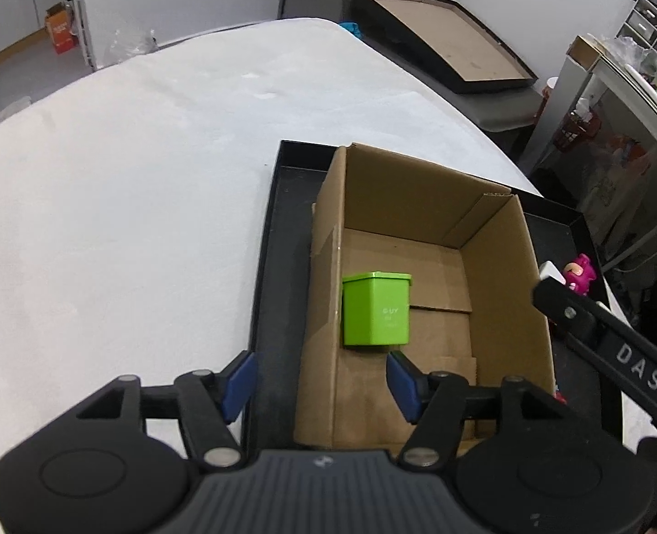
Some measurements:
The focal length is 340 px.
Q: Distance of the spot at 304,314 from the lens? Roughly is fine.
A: about 259 mm
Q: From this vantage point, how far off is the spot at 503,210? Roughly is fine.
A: about 244 mm
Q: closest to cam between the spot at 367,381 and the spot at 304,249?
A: the spot at 367,381
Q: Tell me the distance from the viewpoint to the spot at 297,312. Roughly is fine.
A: about 258 mm
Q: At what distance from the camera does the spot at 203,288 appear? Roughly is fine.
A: about 255 mm
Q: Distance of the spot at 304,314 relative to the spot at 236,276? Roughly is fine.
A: about 63 mm
